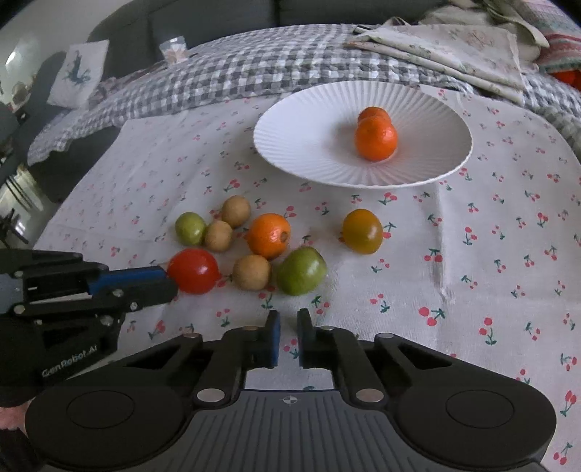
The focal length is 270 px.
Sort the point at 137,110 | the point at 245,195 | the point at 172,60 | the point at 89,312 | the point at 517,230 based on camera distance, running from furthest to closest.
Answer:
the point at 172,60 → the point at 137,110 → the point at 245,195 → the point at 517,230 → the point at 89,312

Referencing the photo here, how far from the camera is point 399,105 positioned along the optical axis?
261 millimetres

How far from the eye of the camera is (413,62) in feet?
1.016

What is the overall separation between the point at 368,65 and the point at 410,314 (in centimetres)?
36.3

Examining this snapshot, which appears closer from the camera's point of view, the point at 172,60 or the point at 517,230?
the point at 517,230

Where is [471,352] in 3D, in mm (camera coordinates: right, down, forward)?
(110, 62, 130)

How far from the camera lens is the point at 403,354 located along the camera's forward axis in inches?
2.84

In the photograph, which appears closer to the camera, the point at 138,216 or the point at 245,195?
the point at 245,195

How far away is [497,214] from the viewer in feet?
0.591

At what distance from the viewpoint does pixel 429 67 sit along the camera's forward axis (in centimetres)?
30.0

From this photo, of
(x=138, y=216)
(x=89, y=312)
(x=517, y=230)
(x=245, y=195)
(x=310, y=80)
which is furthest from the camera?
(x=310, y=80)

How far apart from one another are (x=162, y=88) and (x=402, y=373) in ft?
1.966

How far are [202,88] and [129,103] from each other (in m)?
0.220

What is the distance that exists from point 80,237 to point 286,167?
29.9 centimetres

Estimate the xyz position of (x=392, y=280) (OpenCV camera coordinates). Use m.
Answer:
(0.067, 0.020, 0.171)

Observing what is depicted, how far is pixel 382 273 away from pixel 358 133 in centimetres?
13.1

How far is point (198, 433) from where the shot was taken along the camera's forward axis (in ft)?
0.141

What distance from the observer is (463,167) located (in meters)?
0.220

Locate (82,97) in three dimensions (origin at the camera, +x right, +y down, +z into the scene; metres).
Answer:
(-0.992, -0.727, 0.837)

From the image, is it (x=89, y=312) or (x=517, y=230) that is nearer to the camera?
(x=89, y=312)

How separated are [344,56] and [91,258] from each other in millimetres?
459

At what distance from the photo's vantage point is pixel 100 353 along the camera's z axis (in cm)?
9.5

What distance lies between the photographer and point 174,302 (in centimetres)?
19.4
